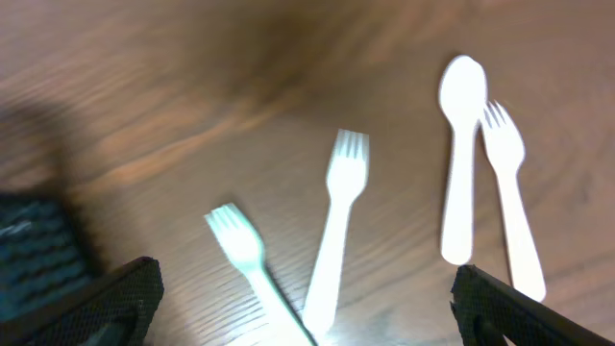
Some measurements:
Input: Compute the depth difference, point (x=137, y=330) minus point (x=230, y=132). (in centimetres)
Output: -16.7
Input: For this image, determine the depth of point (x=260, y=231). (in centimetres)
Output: 25.0
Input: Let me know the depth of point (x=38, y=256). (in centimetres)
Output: 19.7
